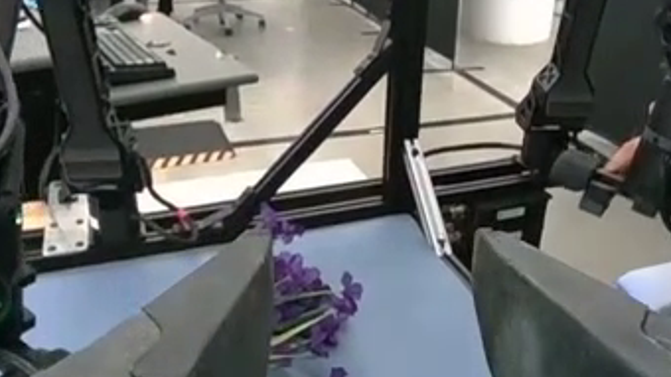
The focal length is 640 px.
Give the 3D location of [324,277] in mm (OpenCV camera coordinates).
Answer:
(-13, 99, 733)

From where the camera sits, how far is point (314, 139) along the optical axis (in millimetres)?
782

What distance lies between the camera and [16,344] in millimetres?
443

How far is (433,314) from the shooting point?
0.68 meters

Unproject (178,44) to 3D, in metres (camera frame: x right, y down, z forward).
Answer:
(-0.349, -0.321, 1.394)

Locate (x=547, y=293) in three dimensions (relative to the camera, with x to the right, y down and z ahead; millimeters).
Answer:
(27, 13, 82)

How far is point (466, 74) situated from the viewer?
394.9 centimetres

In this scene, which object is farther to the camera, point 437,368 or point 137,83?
point 137,83

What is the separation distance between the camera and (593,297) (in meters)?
0.08

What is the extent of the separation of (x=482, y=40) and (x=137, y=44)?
3.62 metres

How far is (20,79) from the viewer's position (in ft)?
3.24

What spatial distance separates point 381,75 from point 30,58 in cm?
58.2

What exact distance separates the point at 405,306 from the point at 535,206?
349 millimetres

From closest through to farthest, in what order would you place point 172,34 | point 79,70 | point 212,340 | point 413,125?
point 212,340, point 79,70, point 413,125, point 172,34

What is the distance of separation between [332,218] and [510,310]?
2.469 feet

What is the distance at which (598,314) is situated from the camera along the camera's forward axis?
75 millimetres

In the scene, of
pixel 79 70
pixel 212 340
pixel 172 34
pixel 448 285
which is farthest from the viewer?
pixel 172 34

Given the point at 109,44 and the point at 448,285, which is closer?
the point at 448,285

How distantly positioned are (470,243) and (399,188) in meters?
0.15

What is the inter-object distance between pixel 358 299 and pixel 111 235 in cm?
30.1

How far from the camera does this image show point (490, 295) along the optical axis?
0.10m

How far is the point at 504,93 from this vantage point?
367.8 centimetres

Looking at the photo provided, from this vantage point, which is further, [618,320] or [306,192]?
[306,192]
